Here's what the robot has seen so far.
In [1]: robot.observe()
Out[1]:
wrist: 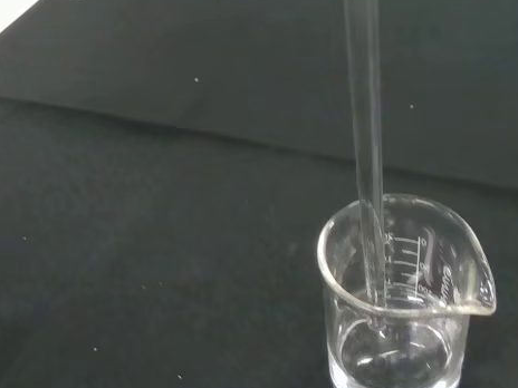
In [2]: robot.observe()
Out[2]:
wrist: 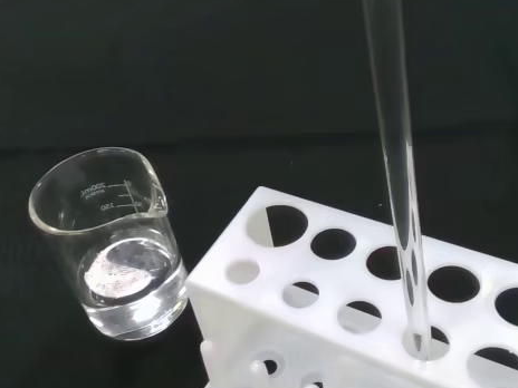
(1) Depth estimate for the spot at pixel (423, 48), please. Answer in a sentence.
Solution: It's 583 millimetres away.
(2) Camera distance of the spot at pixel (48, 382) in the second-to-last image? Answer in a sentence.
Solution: It's 373 millimetres away.
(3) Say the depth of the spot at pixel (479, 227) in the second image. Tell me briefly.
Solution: 433 millimetres from the camera.
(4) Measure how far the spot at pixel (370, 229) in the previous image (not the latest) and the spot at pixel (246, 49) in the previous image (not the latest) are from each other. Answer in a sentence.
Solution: I get 313 millimetres.
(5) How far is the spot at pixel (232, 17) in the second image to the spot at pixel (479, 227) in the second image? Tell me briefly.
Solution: Estimated: 345 millimetres.
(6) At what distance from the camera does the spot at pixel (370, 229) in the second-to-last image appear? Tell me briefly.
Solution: 321 millimetres, roughly.
